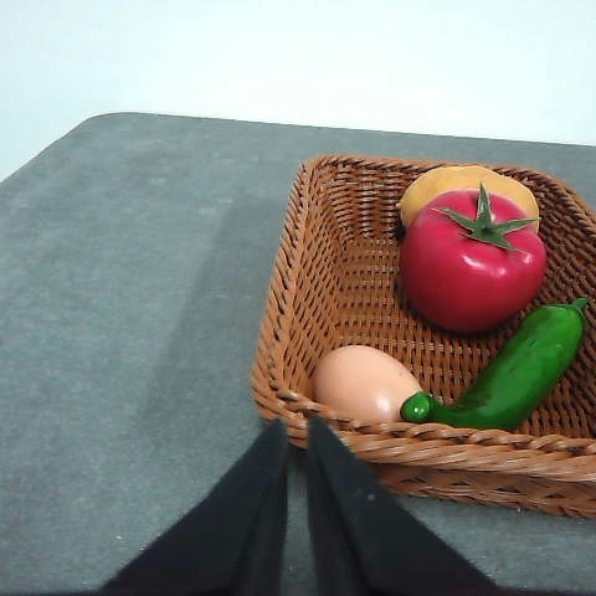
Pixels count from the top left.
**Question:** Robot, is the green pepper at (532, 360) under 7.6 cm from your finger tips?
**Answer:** no

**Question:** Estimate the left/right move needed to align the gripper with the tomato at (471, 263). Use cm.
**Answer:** right 9 cm

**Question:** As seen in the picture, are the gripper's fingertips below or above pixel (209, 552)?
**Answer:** above

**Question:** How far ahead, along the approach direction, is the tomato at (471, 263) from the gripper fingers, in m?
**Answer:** about 0.18 m

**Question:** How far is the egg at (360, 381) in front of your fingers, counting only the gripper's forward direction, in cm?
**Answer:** about 11 cm

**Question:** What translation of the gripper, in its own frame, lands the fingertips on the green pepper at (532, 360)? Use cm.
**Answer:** right 11 cm; down 5 cm; forward 14 cm

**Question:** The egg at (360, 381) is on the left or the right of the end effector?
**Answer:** right

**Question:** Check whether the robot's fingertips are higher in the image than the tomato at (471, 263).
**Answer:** no

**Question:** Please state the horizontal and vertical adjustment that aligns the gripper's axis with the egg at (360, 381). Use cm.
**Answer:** right 3 cm; down 5 cm

